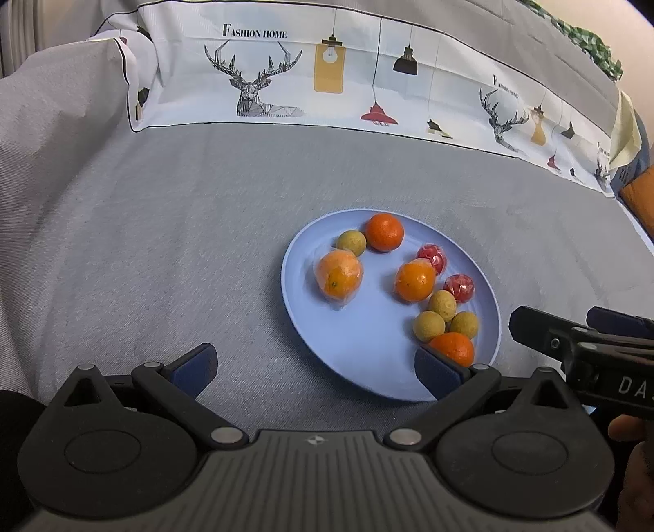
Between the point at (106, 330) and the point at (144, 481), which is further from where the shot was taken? The point at (106, 330).
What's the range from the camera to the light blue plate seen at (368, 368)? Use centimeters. 22.0 centimetres.
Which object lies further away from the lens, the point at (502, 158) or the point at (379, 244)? The point at (502, 158).
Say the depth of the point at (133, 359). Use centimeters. 19.0 centimetres.
